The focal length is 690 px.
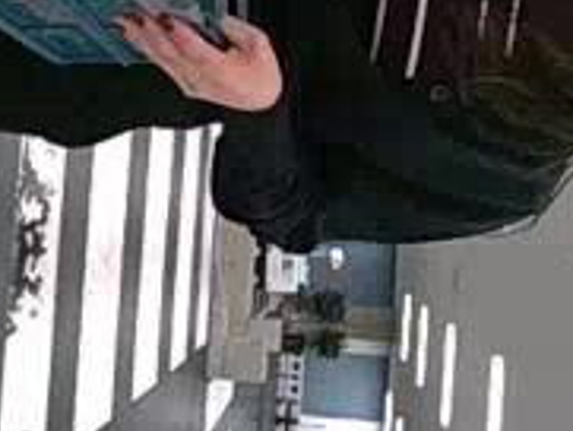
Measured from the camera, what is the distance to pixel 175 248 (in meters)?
4.818

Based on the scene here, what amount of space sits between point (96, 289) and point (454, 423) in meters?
5.899

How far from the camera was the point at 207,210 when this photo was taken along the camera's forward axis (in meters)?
5.948

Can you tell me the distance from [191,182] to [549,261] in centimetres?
270.3

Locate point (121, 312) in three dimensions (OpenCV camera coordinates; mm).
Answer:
(-892, 521, 3654)

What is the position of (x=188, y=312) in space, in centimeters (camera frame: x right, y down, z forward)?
(-78.1, 76.1, 538.1)

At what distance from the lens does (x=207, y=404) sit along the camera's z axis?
21.457 feet

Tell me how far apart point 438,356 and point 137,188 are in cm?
655.1

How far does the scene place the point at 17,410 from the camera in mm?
2440

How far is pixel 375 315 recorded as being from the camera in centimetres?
1423.1

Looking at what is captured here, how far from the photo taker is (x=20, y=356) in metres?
2.428

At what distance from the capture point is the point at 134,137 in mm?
3680

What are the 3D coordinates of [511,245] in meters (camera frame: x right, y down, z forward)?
(1.977, 0.266, 6.236)

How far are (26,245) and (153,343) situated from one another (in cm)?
205.4

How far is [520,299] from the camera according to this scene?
5830mm

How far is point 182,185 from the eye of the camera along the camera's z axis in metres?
4.852

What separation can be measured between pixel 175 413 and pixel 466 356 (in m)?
3.766
